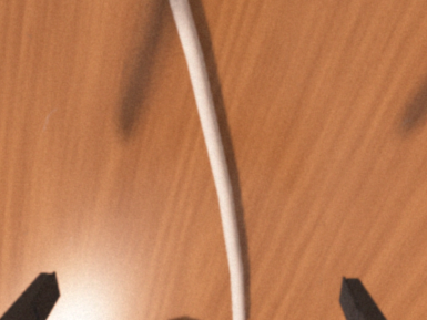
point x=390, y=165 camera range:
0.150 m.
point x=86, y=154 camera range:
0.151 m.
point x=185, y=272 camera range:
0.175 m.
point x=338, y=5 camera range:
0.125 m.
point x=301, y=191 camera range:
0.156 m.
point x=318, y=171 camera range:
0.152 m.
